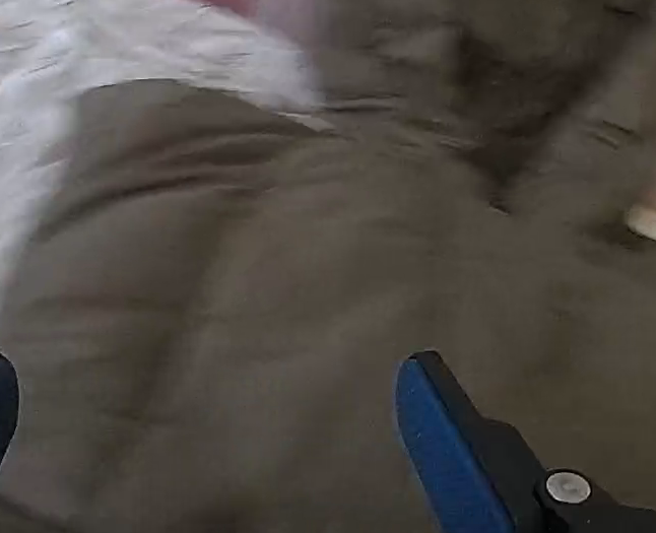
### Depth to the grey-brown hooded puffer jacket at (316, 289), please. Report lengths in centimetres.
roughly 18.7 centimetres

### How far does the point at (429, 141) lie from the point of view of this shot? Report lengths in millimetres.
roughly 352 millimetres

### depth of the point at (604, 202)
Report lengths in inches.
roughly 14.9 inches

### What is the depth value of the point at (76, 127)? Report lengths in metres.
roughly 0.231 metres

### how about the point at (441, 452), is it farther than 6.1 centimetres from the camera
yep

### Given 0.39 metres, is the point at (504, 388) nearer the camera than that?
yep

